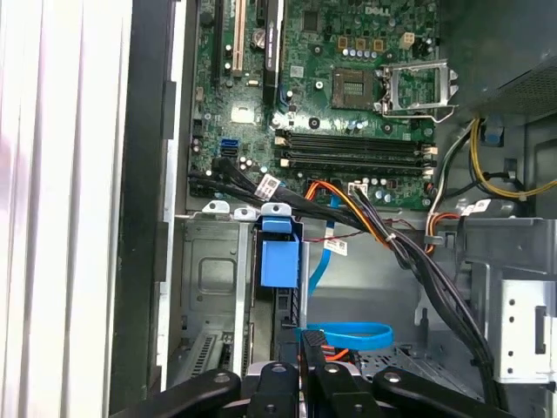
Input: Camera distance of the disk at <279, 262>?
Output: 19.7 cm.
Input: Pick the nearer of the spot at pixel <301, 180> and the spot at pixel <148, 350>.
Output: The spot at pixel <148, 350>.
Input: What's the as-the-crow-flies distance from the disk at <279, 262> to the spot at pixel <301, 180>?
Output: 15.5 cm.
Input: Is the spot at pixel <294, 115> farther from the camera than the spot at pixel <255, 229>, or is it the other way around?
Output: The spot at pixel <294, 115>.
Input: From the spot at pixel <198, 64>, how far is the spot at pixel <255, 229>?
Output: 21.7 cm.
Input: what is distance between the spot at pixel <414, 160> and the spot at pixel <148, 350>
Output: 28.9 cm.
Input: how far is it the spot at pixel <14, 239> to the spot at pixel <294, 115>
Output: 30.4 cm.
